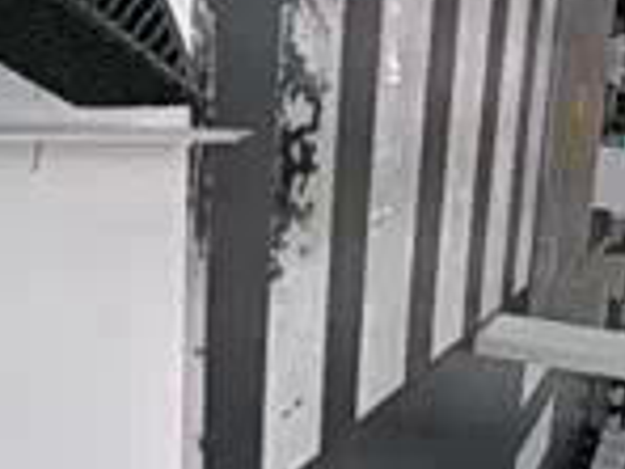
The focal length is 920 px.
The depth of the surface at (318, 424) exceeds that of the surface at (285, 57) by 0.48 m.
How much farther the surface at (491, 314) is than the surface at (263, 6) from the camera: 2.94 m.
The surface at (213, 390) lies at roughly 2.30 m from the camera.
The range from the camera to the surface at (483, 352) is 5.03 m.
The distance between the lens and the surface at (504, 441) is 6.24 m.
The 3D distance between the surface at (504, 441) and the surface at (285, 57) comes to 4.45 m.
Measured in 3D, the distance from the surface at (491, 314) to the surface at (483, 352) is 0.34 m.
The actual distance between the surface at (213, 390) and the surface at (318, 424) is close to 0.74 m.
